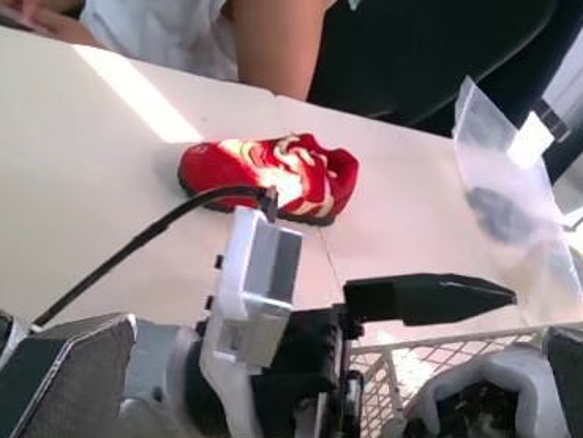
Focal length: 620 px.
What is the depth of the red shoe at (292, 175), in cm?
57.9
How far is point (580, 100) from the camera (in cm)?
110.6
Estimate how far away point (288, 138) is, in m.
0.581
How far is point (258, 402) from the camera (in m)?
0.249
